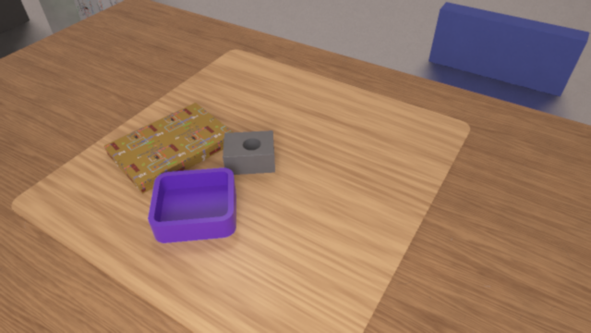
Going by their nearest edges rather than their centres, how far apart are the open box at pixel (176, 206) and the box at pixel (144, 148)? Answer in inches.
0.5
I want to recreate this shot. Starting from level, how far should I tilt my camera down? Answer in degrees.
44
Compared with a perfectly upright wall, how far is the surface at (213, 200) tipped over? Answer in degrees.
90
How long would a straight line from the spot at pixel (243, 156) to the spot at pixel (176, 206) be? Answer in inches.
3.7
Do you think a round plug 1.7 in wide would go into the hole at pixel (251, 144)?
no
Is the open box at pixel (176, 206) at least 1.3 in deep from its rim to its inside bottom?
no
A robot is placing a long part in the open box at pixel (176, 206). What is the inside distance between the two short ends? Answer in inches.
3.0
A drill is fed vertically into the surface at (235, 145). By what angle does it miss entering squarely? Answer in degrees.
0
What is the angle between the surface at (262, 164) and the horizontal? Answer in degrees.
90
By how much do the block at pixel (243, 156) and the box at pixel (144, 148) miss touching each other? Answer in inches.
0.2
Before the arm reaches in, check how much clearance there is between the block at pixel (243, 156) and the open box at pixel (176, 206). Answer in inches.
0.6
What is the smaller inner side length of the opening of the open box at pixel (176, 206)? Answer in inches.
2.6
